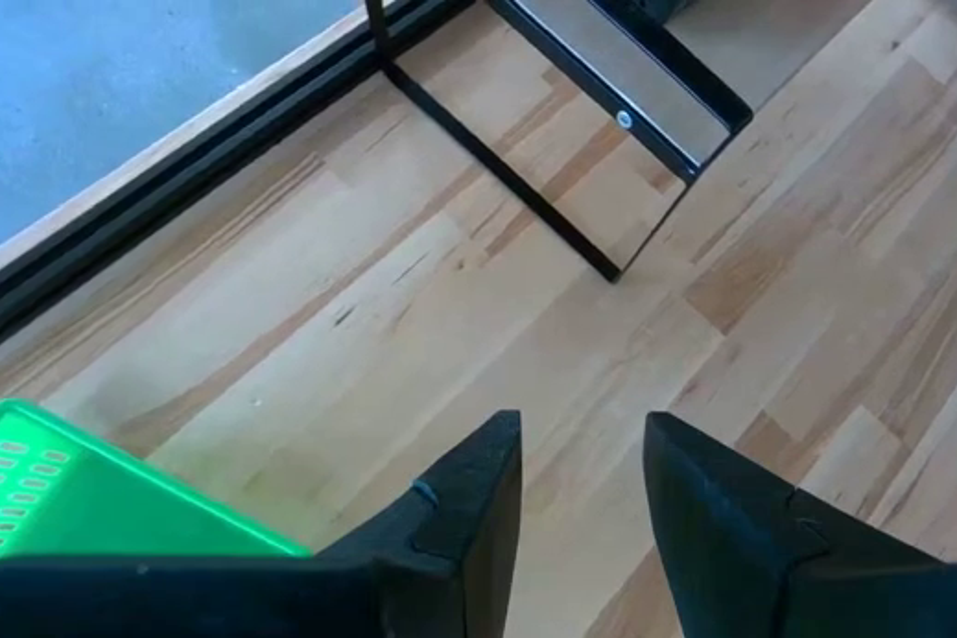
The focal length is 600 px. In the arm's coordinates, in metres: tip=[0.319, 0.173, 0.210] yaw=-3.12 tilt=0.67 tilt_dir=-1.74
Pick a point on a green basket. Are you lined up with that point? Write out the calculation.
Green basket: at (48, 495)
Spot straight below the gripper: (498, 499)
Offset right in the image ≈ -0.218 m
Offset up in the image ≈ 0.000 m
Image right, in the arm's axes = (cos(yaw), sin(yaw)) = (cos(-3.12), sin(-3.12)) = (-1.000, -0.022)
Image up, in the arm's axes = (-sin(yaw), cos(yaw)) = (0.022, -1.000)
Move = offset right · image right + offset up · image up = -0.218 · (-1.000, -0.022) + 0.000 · (0.022, -1.000) = (0.218, 0.005) m
Goal = tip + move = (0.319, 0.173) + (0.218, 0.005) = (0.537, 0.178) m
Distance to move = √(0.218² + 0.005²) = 0.218 m
Lined up (within 0.02 m)? 0.218 ≥ 0.02, so no
